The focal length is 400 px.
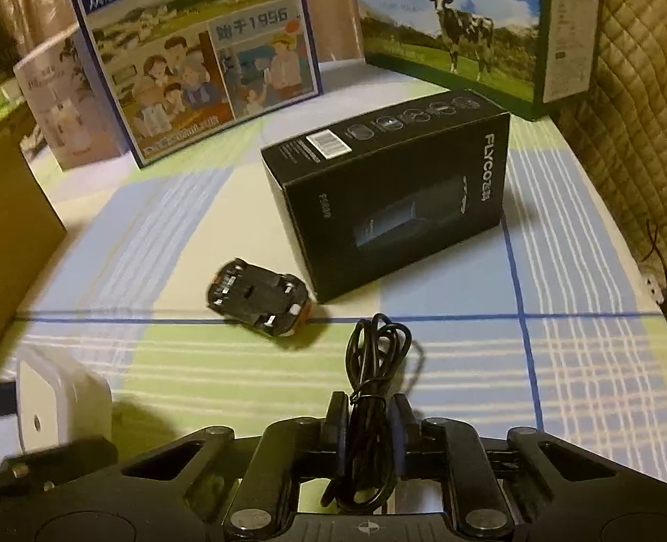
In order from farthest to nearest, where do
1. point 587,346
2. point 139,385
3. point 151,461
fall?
point 139,385, point 587,346, point 151,461

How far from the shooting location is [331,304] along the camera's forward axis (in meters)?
0.221

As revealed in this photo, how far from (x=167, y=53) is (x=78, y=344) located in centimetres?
28.3

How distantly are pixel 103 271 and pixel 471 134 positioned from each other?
0.283 meters

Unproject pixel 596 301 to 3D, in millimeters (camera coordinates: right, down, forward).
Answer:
(145, 14, 187)

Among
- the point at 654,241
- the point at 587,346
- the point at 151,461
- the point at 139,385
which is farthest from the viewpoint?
the point at 654,241

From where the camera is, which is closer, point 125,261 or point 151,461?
point 151,461

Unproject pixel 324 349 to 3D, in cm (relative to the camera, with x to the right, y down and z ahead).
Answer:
(-0.5, 4.0, 20.1)

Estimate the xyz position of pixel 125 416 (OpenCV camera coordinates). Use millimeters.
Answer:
(-119, 78, 192)

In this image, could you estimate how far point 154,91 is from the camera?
0.353m

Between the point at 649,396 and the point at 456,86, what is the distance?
1.185 ft

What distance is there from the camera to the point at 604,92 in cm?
41.0

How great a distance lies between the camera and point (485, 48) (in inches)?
12.76

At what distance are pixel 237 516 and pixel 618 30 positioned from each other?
612mm

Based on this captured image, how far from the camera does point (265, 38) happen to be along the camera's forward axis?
0.368m

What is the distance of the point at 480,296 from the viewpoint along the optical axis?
206 mm

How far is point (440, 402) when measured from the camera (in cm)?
16.9

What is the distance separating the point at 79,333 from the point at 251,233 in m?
0.147

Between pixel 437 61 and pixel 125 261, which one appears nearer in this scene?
pixel 125 261

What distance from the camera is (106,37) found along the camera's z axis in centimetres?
29.3

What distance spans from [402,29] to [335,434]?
1.506 ft

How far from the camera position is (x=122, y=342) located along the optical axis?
0.756 feet

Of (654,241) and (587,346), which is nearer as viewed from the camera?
(587,346)
